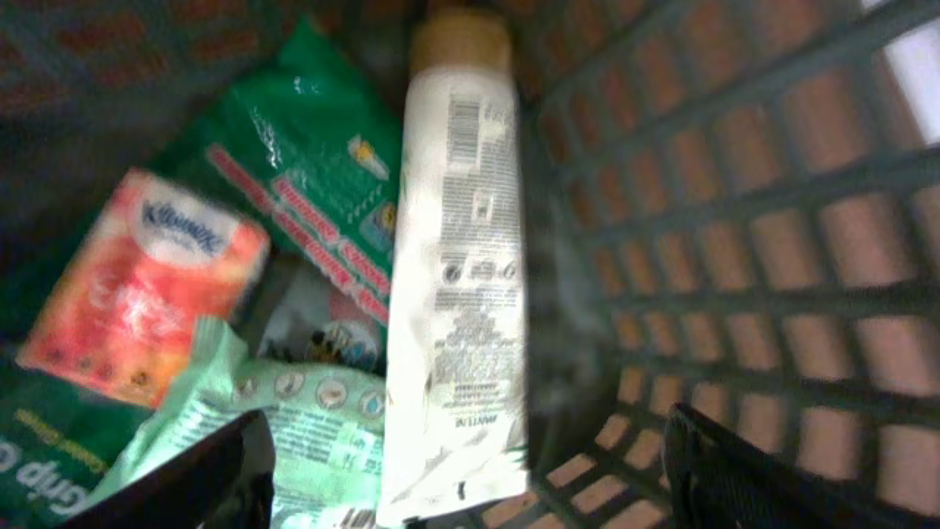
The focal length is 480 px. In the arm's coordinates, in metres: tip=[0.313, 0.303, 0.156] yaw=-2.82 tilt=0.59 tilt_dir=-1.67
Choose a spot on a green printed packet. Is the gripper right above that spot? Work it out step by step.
Green printed packet: at (320, 401)
Where the gripper would land: (404, 370)
Gap right in the image ≈ -0.031 m
Gap up in the image ≈ -0.014 m
Image right, in the arm's axes = (cos(yaw), sin(yaw)) = (cos(-2.82), sin(-2.82)) = (-0.949, -0.316)
Image up, in the arm's axes = (-sin(yaw), cos(yaw)) = (0.316, -0.949)
Move = gap right · image right + gap up · image up = -0.031 · (-0.949, -0.316) + (-0.014) · (0.316, -0.949) = (0.025, 0.023) m
Target = tip + move = (0.313, 0.303) + (0.025, 0.023) = (0.338, 0.326) m
Length of the move = √(0.025² + 0.023²) = 0.034 m
Lined up (within 0.02 m)? 0.034 ≥ 0.02, so no
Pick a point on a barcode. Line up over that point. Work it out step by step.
Barcode: at (464, 108)
Where the gripper would land: (404, 370)
Gap right in the image ≈ 0.022 m
Gap up in the image ≈ 0.107 m
Image right, in the arm's axes = (cos(yaw), sin(yaw)) = (cos(-2.82), sin(-2.82)) = (-0.949, -0.316)
Image up, in the arm's axes = (-sin(yaw), cos(yaw)) = (0.316, -0.949)
Move = gap right · image right + gap up · image up = 0.022 · (-0.949, -0.316) + 0.107 · (0.316, -0.949) = (0.013, -0.108) m
Target = tip + move = (0.313, 0.303) + (0.013, -0.108) = (0.326, 0.195) m
Length of the move = √(0.013² + (-0.108)²) = 0.109 m
Lined up before the move (within 0.02 m)? 0.109 ≥ 0.02, so no
